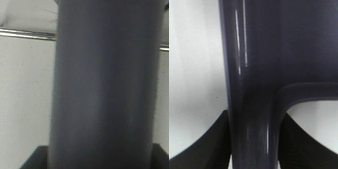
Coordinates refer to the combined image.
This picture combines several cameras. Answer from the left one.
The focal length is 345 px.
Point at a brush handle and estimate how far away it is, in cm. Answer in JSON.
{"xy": [106, 64], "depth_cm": 10.3}
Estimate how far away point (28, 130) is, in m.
0.21
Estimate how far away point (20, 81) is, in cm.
20.6
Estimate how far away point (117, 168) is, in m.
0.10
